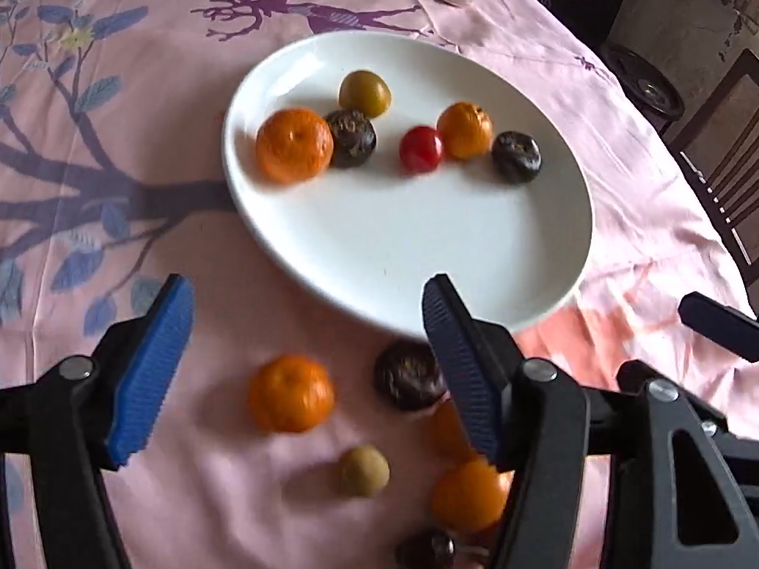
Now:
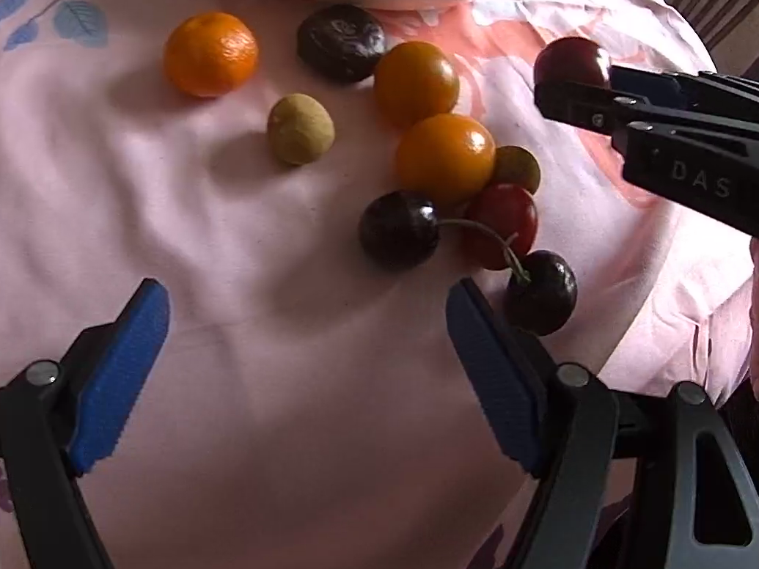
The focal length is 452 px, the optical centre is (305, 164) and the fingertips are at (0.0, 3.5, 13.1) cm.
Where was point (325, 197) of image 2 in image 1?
[373, 519]
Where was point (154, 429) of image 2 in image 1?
out of view
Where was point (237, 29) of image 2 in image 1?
[317, 383]
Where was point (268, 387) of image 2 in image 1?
out of view
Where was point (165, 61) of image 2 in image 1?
[248, 400]
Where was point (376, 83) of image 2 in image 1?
[433, 418]
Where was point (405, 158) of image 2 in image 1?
[440, 497]
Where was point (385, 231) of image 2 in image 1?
[415, 562]
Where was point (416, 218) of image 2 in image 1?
[438, 552]
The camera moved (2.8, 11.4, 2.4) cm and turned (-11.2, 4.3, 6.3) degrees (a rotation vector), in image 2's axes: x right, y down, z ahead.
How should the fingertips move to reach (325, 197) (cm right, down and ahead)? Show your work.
Same point in image 1: (373, 519)
Lens distortion: too large to triangulate
Estimated depth ≈ 16.7 cm
Right of the camera = (x - centre x) * depth / focal length = (325 - 305) * 16.7 / 452 = 0.7 cm
Down from the camera = (y - centre y) * depth / focal length = (197 - 164) * 16.7 / 452 = 1.2 cm
Offset = (right, down, depth) - fingertips = (0.7, 1.2, 16.7) - (0.0, 3.5, 13.1) = (0.7, -2.3, 3.6) cm
Between the fingers? no
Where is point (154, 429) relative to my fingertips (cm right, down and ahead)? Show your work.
Same point in image 1: out of view, so can't triangulate
Estimated depth ≈ 11.4 cm
Right of the camera ≈ -4.6 cm
Down from the camera ≈ 8.0 cm
Offset = (right, down, depth) - fingertips = (-4.6, 8.0, 11.4) - (0.0, 3.5, 13.1) = (-4.6, 4.5, -1.7) cm
Between the fingers? no
